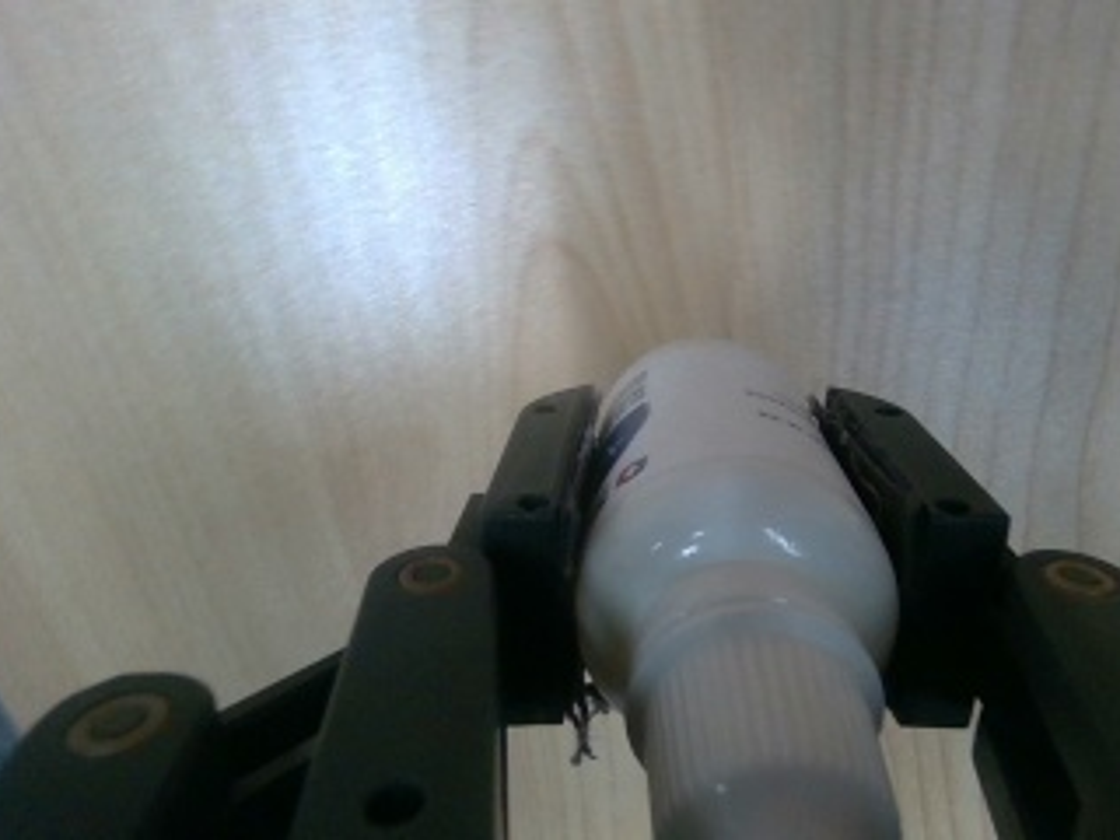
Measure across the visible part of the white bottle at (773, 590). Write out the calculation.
Actual size ≈ 3.0 cm
Edges: (578, 594), (893, 589)
Apparent size = √((893 − 578)² + (594 − 589)²) = 315 px
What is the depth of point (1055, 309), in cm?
12.7
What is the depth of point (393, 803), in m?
0.049
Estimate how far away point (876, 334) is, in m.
0.128
